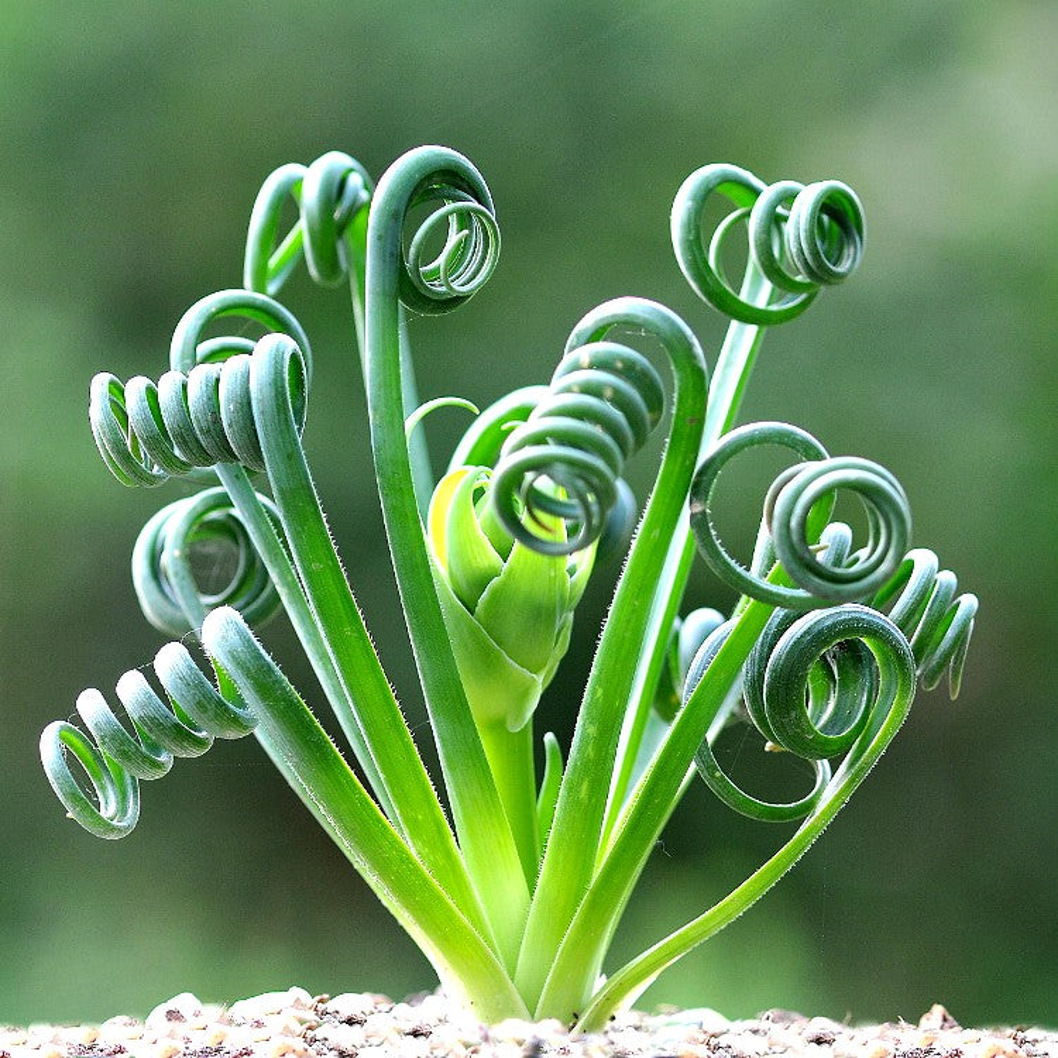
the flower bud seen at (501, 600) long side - 3.4 centimeters
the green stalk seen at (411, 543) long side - 10.0 centimeters
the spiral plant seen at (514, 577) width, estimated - 10.9 centimeters
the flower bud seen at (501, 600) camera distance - 26.8 centimeters
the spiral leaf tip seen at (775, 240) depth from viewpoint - 25.9 centimeters
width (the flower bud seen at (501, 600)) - 1.9 centimeters
